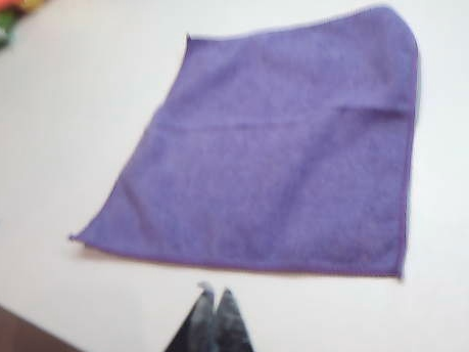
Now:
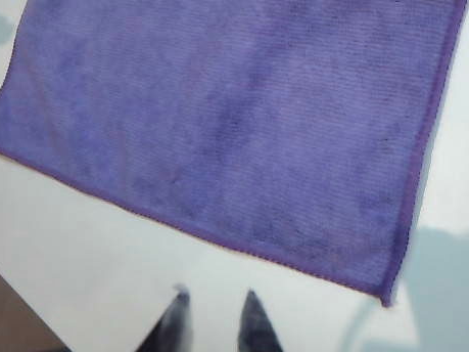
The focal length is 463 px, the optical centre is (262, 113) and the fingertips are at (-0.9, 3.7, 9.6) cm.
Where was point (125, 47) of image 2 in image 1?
[208, 172]
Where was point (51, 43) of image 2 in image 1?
[152, 175]
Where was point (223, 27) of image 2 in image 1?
[278, 154]
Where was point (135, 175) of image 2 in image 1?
[218, 241]
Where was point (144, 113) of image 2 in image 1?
[223, 206]
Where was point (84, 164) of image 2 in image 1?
[173, 243]
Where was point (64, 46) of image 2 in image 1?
[162, 176]
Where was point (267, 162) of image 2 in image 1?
[313, 217]
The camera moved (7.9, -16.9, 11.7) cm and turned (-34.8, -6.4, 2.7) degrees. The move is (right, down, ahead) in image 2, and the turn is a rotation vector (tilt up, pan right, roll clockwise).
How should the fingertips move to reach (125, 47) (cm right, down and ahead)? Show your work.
Match in image 1: (208, 172)
Lens distortion: small
Corrected for the turn = (208, 172) rotated by (34.8, 6.4, -2.7) degrees = (254, -126)
Disparity in y = -126 − 47 = -173 px
Pixels from centre = -126 − 113 = -239 px
Depth = (focal length × move down − pixels from centre × move ahead) ÷ disparity = (463 × (-16.9) − (-239) × 11.7) ÷ (-173) = (-7824.7 − (-2796.3)) ÷ (-173) = -5028.4 ÷ (-173) = 29.1 cm
Right of the camera = (x − centre x) × depth ÷ focal length = (125 − 262) × 29.1 ÷ 463 = -8.6 cm
Down from the camera = (y − centre y) × depth ÷ focal length = (47 − 113) × 29.1 ÷ 463 = -4.1 cm
Offset = (right, down, depth) − fingertips = (-8.6, -4.1, 29.1) − (-0.9, 3.7, 9.6) = (-7.7, -7.8, 19.5) cm
Between the fingers? no
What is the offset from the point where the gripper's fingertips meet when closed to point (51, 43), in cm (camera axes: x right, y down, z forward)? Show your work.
Match in image 1: (152, 175)
Lens distortion: small
Corrected for the turn = (152, 175) rotated by (34.8, 6.4, -2.7) degrees = (194, -118)
Disparity in y = -118 − 43 = -161 px
Pixels from centre = -118 − 113 = -231 px
Depth = (focal length × move down − pixels from centre × move ahead) ÷ disparity = (463 × (-16.9) − (-231) × 11.7) ÷ (-161) = (-7824.7 − (-2702.7)) ÷ (-161) = -5122 ÷ (-161) = 31.8 cm
Right of the camera = (x − centre x) × depth ÷ focal length = (51 − 262) × 31.8 ÷ 463 = -14.5 cm
Down from the camera = (y − centre y) × depth ÷ focal length = (43 − 113) × 31.8 ÷ 463 = -4.8 cm
Offset = (right, down, depth) − fingertips = (-14.5, -4.8, 31.8) − (-0.9, 3.7, 9.6) = (-13.6, -8.5, 22.2) cm
Between the fingers? no
